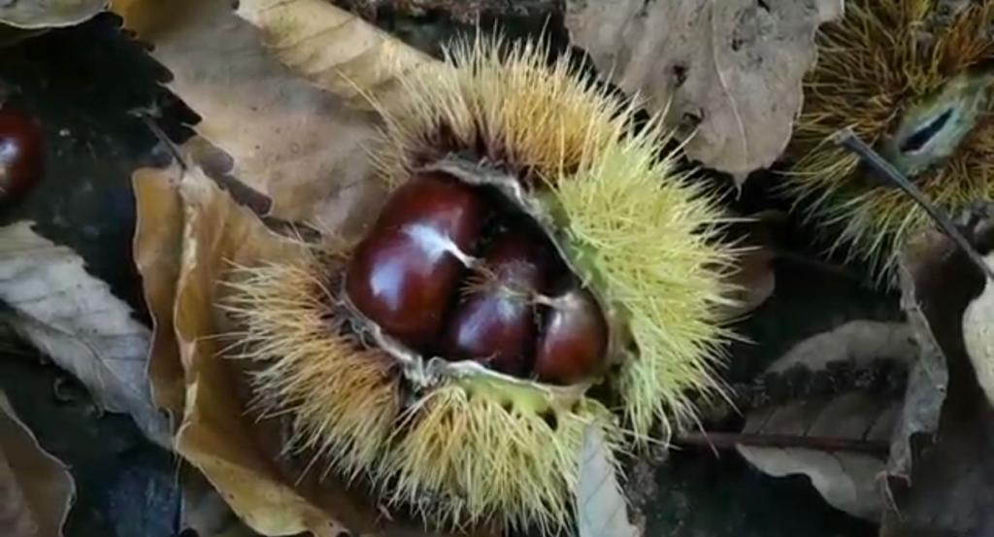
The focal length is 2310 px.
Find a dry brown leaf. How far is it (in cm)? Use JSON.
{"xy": [160, 277], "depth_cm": 43.5}
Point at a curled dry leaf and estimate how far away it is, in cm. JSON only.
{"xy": [932, 332], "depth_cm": 43.8}
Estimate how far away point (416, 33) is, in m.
0.469
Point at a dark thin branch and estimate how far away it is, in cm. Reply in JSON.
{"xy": [781, 442], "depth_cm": 45.3}
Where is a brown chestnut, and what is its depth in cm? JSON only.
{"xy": [414, 257], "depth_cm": 41.4}
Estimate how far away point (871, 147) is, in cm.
44.5
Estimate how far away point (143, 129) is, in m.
0.473
